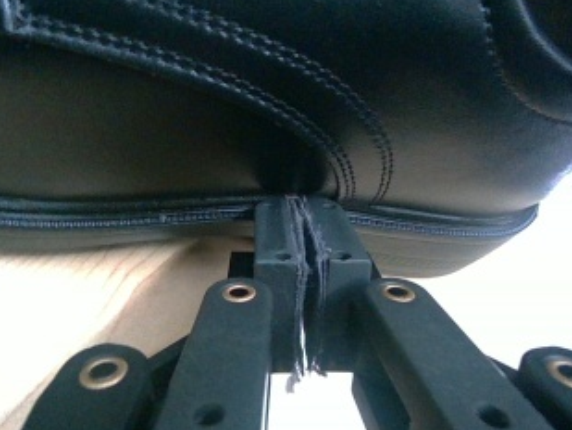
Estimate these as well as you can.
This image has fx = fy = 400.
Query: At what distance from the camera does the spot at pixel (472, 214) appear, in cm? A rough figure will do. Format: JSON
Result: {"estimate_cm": 12}
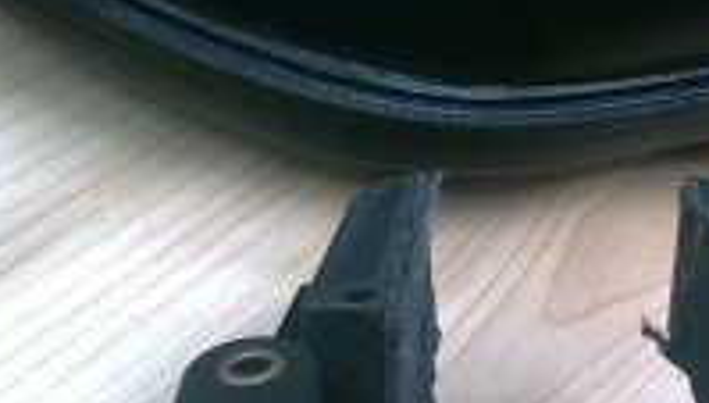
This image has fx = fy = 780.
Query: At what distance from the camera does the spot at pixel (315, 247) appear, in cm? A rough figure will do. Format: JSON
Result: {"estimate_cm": 15}
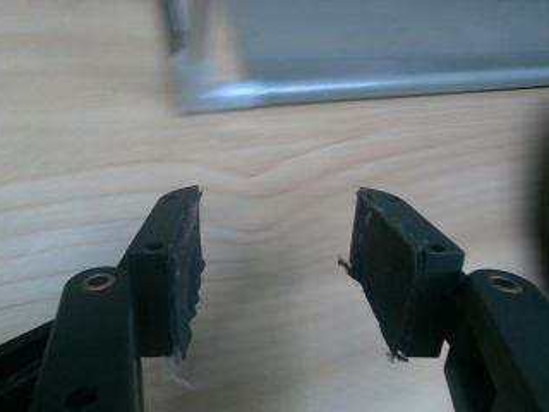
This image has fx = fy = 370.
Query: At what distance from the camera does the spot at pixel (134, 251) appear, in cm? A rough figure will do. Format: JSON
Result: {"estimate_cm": 7}
